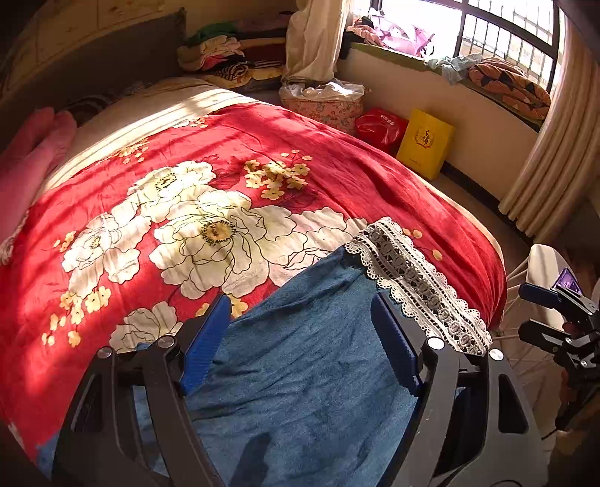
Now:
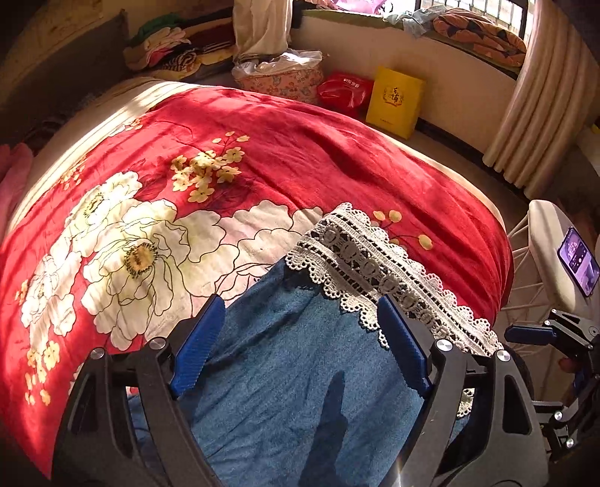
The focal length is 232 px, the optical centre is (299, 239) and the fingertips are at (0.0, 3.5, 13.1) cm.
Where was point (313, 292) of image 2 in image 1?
[361, 271]
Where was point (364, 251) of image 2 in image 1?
[396, 249]
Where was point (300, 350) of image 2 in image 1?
[349, 309]
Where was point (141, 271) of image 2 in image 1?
[219, 241]
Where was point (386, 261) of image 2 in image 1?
[410, 258]
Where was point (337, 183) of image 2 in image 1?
[379, 205]
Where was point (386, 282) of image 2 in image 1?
[409, 272]
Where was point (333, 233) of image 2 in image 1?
[378, 234]
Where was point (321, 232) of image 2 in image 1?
[370, 232]
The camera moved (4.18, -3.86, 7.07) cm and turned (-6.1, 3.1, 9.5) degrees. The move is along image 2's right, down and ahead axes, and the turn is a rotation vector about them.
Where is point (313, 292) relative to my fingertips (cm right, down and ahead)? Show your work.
Match in image 1: (361, 271)
Lens distortion: small
With the camera's turn undone = (361, 271) rotated by (6.1, -3.1, -9.5) degrees = (350, 237)
Parallax in y = 237 − 292 = -55 px
Pixels from centre = 237 − 239 = -2 px
Depth = (focal length × move down − pixels from centre × move ahead) ÷ parallax = (232 × (-3.86) − (-2) × 7.07) ÷ (-55) = (-895.52 − (-14.14)) ÷ (-55) = -881.38 ÷ (-55) = 16.0 cm
Right of the camera = (x − centre x) × depth ÷ focal length = (313 − 299) × 16.0 ÷ 232 = 1.0 cm
Down from the camera = (y − centre y) × depth ÷ focal length = (292 − 239) × 16.0 ÷ 232 = 3.7 cm
Offset = (right, down, depth) − fingertips = (1.0, 3.7, 16.0) − (0.0, 3.5, 13.1) = (1.0, 0.2, 2.9) cm
Between the fingers? no
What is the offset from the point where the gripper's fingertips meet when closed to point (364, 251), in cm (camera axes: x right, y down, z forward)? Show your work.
Match in image 1: (396, 249)
Lens distortion: small
With the camera's turn undone = (396, 249) rotated by (6.1, -3.1, -9.5) degrees = (380, 210)
Parallax in y = 210 − 251 = -41 px
Pixels from centre = 210 − 239 = -29 px
Depth = (focal length × move down − pixels from centre × move ahead) ÷ parallax = (232 × (-3.86) − (-29) × 7.07) ÷ (-41) = (-895.52 − (-205.03)) ÷ (-41) = -690.49 ÷ (-41) = 16.8 cm
Right of the camera ≈ 4.9 cm
Down from the camera ≈ 0.9 cm
Offset = (right, down, depth) − fingertips = (4.9, 0.9, 16.8) − (0.0, 3.5, 13.1) = (4.9, -2.6, 3.7) cm
Between the fingers? no
